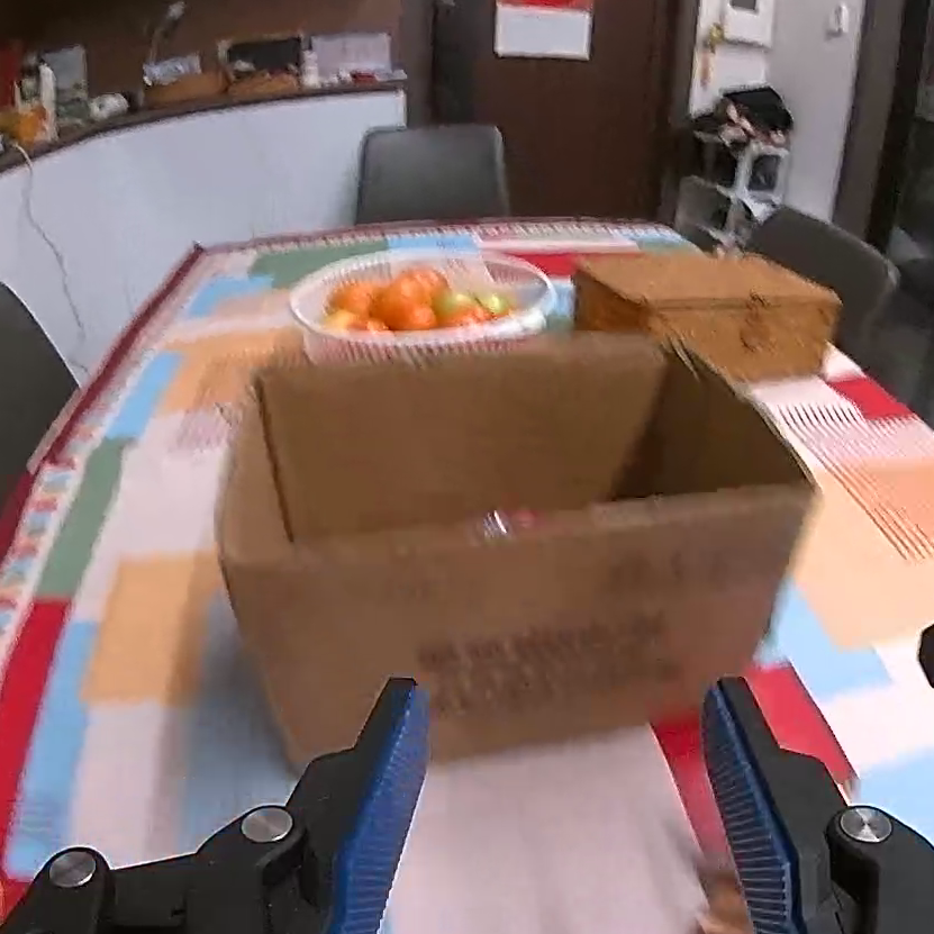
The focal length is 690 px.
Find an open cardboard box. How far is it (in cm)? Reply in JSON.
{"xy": [507, 587], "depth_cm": 24.8}
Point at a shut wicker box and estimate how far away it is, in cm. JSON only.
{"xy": [704, 311], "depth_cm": 60.9}
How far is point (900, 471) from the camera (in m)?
0.570
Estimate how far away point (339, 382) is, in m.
0.331
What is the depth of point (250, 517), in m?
0.265
